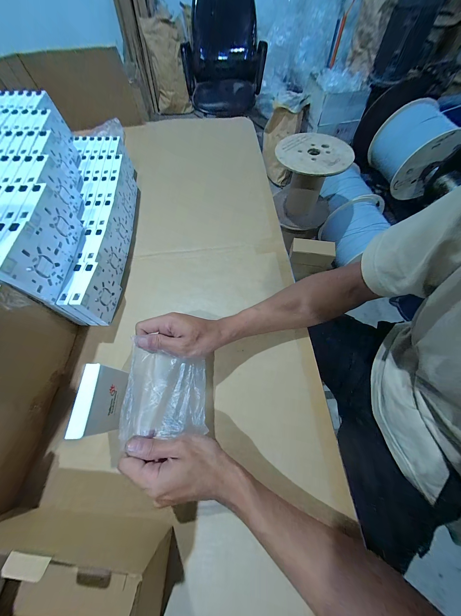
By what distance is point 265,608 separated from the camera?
0.232 m

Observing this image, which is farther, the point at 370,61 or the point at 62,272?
the point at 370,61

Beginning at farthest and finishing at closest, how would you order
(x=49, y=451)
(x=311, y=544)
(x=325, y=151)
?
(x=325, y=151) → (x=49, y=451) → (x=311, y=544)

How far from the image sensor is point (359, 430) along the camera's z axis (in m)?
0.406

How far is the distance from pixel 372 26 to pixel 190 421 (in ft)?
7.771

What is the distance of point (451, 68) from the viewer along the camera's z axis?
1.120 meters

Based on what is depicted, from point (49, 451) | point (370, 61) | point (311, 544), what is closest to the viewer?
point (311, 544)

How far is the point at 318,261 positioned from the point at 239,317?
36.17 inches

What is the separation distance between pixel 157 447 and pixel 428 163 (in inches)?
63.08

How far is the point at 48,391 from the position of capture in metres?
0.341

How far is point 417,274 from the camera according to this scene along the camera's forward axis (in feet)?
0.844

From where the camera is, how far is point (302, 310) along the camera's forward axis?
13.20 inches

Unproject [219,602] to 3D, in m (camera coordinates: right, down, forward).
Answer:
(-0.012, 0.336, 0.234)

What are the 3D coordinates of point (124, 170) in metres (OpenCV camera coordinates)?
(-0.264, -0.340, 0.508)

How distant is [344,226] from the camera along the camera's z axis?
3.546 ft

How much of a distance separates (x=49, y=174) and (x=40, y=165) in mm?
16

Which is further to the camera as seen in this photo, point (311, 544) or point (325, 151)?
point (325, 151)

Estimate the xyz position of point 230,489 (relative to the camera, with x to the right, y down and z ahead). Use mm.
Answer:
(0, 200, 227)

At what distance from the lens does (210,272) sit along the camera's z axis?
451 mm

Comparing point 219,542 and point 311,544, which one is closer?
point 311,544

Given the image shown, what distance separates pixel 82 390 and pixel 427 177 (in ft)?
5.533

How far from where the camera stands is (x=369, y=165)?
1411mm

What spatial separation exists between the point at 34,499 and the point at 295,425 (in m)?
0.386
